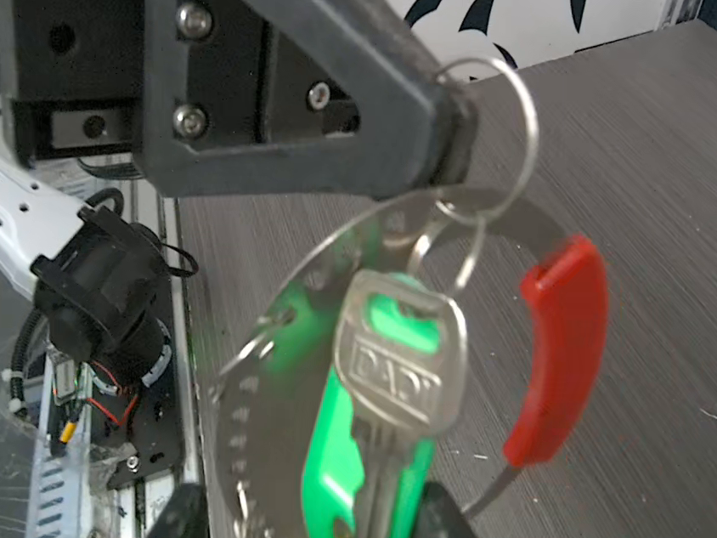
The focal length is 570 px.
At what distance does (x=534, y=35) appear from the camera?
78.3cm

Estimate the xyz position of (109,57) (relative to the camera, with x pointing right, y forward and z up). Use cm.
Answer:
(-5.8, 12.3, 4.6)

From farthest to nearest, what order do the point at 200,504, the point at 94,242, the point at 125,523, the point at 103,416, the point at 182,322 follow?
the point at 182,322 → the point at 103,416 → the point at 125,523 → the point at 94,242 → the point at 200,504

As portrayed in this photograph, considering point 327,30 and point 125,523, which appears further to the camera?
point 125,523

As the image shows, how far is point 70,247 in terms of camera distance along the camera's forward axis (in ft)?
1.273

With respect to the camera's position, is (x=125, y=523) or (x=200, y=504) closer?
(x=200, y=504)

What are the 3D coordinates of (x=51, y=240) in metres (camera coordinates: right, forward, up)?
(-0.216, 0.383, 0.020)

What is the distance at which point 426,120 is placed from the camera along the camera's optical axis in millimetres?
88

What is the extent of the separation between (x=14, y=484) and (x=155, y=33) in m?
0.441

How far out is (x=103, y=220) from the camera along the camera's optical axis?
15.52 inches

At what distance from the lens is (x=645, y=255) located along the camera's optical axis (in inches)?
21.42

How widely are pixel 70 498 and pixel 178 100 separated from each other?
0.408 metres

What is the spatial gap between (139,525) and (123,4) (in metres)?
0.399

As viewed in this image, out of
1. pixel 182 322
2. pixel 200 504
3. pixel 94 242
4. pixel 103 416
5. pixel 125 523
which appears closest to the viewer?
pixel 200 504

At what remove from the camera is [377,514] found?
97 mm

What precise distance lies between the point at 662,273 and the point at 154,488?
17.91 inches

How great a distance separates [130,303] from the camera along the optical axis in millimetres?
397

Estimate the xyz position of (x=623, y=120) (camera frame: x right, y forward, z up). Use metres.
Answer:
(0.296, 0.657, 0.161)

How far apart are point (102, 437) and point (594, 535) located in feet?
1.173

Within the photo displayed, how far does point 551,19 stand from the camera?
0.770 meters

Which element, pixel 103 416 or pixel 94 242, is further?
pixel 103 416

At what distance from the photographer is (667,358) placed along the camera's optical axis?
0.486 metres

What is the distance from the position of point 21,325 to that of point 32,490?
156 mm
